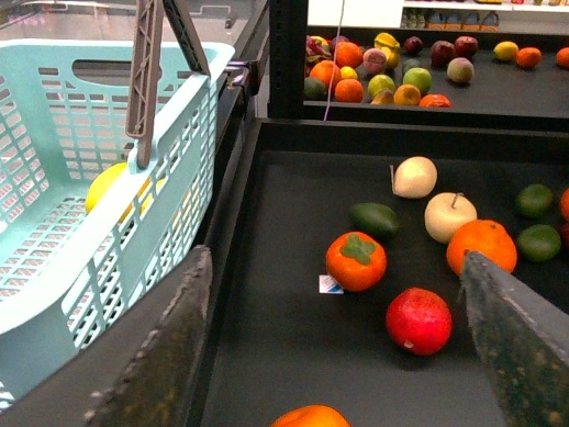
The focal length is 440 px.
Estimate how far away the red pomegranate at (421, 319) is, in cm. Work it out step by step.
Real size ≈ 7.9 cm
Edges: (400, 346), (439, 297)
Size in pixels = √((439 - 400)² + (346 - 297)²) = 63 px
Depth = focal length · real size / size in pixels = 440 · 7.9 / 63 = 55.2 cm
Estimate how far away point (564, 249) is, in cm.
72.0
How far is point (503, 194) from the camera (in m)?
0.869
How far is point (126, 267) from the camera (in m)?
0.296
